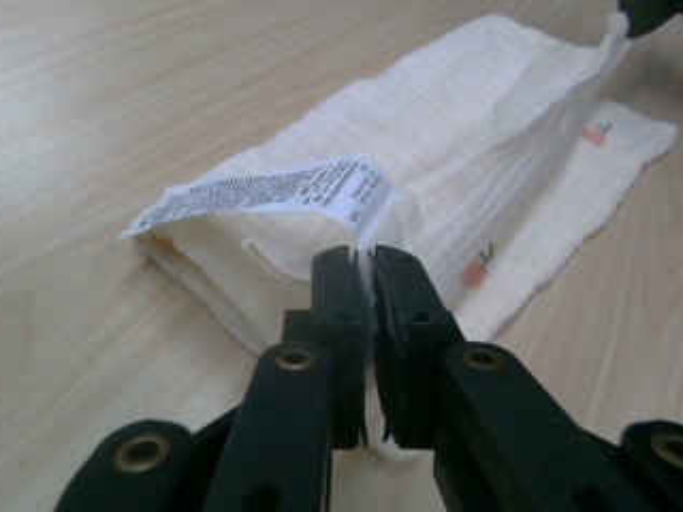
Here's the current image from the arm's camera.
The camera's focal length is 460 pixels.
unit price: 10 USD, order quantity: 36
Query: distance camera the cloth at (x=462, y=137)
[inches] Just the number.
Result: 8.9
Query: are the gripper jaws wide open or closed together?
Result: The jaws are nearly closed together, pinching the fabric between them.
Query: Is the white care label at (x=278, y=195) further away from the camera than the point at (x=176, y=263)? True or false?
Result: false
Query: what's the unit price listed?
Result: The unit price is 10 USD.
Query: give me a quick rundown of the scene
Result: A black gripper is holding a pale, crinkly piece of fabric over a light wood-grain surface. A white tag covered in dark print sticks out near the gripper, and another dark object touches the fabric at the top right corner.
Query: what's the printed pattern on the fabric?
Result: It has small orange-pink fruit-like motifs with dark green stems or leaves.
